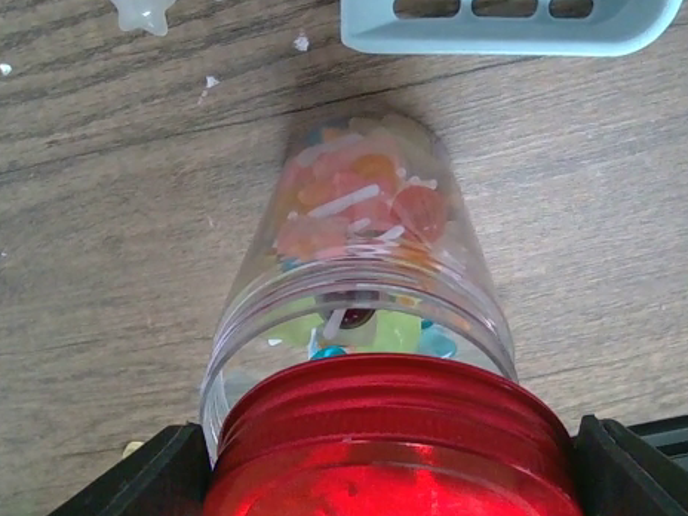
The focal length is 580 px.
From the lens, pixel (156,203) is about 22.1 cm away.
The distance from the camera to pixel (675,246) comes out to 21.7 cm.
The straight-line distance between pixel (278,452) and pixel (675,246) is 19.9 cm.
Seen from the camera, of pixel (0,235) and pixel (131,482) the further one is pixel (0,235).
